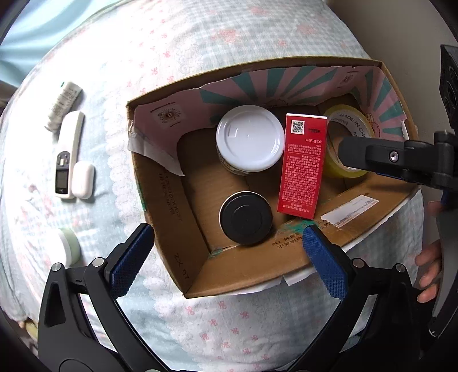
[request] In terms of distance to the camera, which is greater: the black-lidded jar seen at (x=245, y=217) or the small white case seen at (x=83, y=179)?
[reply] small white case
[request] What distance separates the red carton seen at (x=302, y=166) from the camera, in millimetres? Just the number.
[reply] 164
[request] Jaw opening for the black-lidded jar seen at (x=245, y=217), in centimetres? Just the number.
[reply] 5.3
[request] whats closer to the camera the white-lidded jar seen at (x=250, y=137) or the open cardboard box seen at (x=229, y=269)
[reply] open cardboard box
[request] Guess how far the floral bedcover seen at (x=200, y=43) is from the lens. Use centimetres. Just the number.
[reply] 23.6
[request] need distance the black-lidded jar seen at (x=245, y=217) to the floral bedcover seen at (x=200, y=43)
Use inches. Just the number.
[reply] 11.1
